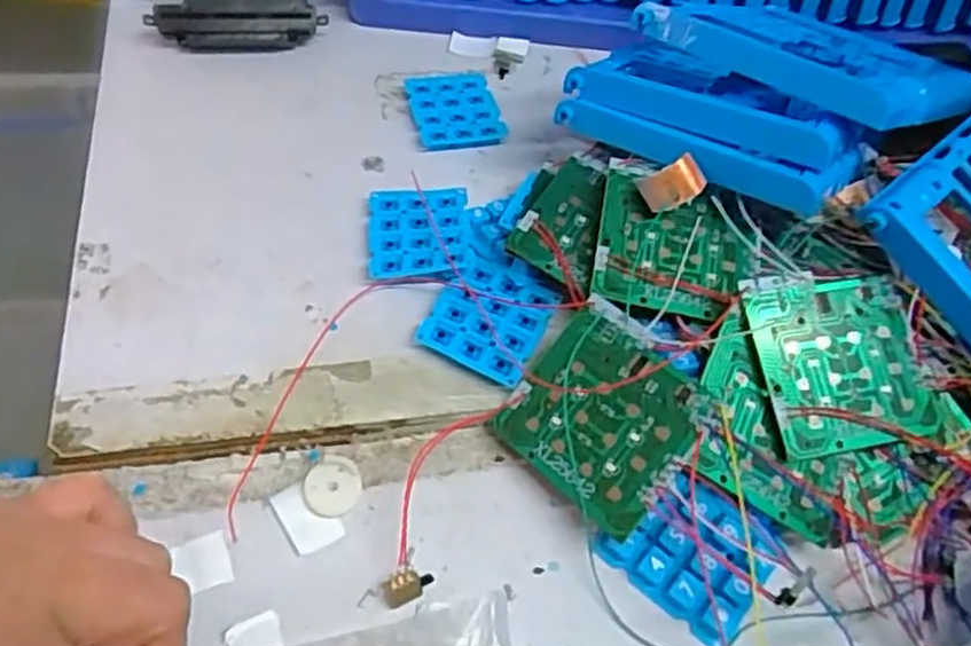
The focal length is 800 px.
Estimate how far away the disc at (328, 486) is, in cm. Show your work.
Opposite edges: (332, 454), (332, 518)
True span: about 2.6 cm
Span in pixels = 518 - 454 = 64 px
Distance = focal length * true span / span in pixels = 800 * 2.6 / 64 = 32.5 cm
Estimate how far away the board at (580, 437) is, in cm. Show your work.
Opposite edges: (539, 353), (673, 465)
True span: about 7.2 cm
Span in pixels = sqrt((673 - 539)^2 + (465 - 353)^2) = 175 px
Distance = focal length * true span / span in pixels = 800 * 7.2 / 175 = 32.9 cm
